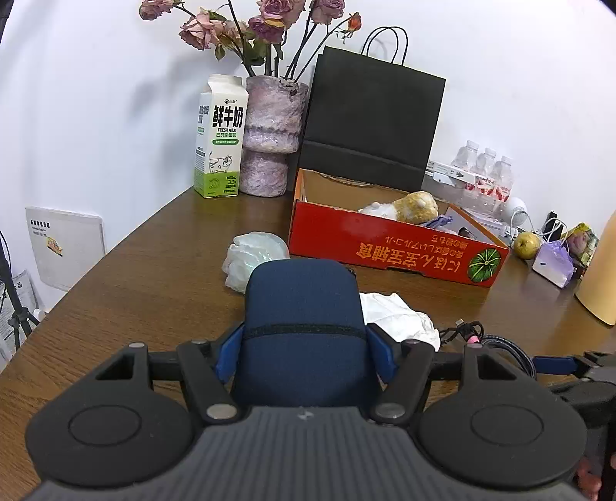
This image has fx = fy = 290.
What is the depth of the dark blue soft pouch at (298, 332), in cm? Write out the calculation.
Actual size ≈ 5.7 cm
Endpoints: (241, 332), (366, 333)
Apparent size = √((366 − 241)² + (333 − 332)²) = 125 px
Depth = focal length × actual size ÷ apparent size = 290 × 5.7 ÷ 125 = 13.2 cm
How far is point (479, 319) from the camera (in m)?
0.300
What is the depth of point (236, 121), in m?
0.463
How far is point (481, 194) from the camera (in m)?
0.608
